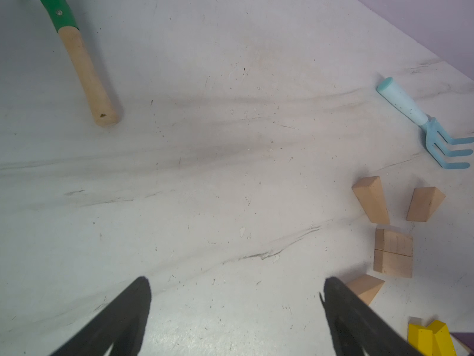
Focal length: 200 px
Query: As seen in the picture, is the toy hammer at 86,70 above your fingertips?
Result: yes
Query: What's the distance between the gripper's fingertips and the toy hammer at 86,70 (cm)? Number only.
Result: 23.3
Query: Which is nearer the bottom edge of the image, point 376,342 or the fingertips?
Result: point 376,342
